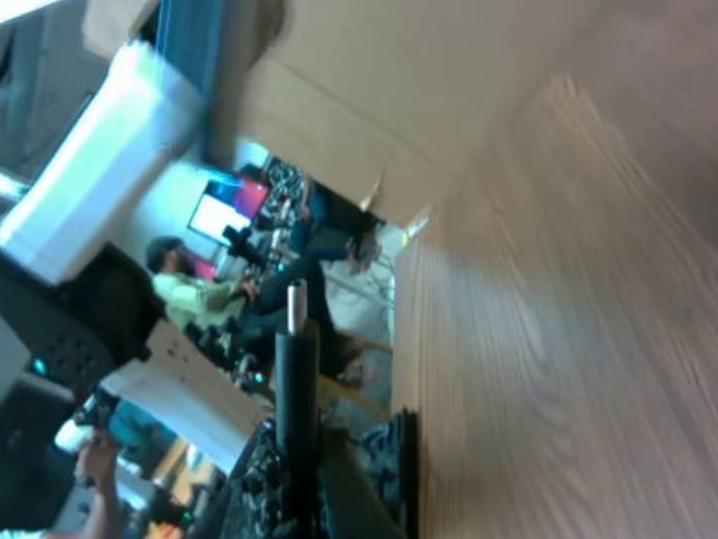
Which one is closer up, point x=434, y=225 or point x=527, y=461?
point x=527, y=461

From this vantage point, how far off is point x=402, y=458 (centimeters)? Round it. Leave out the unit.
56

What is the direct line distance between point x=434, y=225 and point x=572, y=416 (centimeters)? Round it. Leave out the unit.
47

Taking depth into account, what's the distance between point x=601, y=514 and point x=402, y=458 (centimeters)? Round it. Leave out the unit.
24

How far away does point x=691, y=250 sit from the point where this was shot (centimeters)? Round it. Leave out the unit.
40

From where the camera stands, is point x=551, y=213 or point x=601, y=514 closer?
point x=601, y=514

